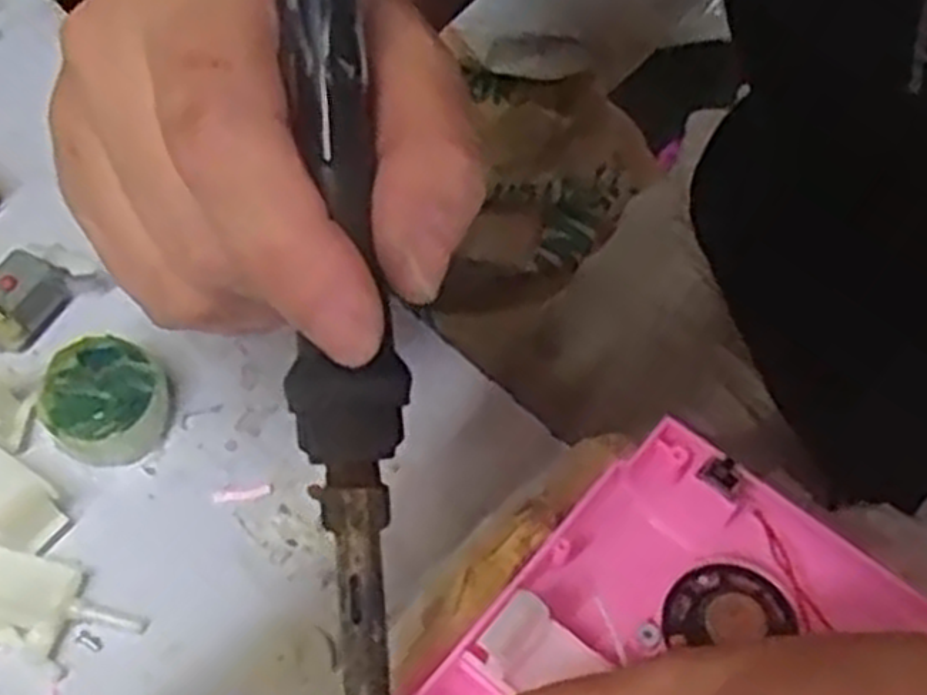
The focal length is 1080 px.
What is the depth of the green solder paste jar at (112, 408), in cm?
29.5
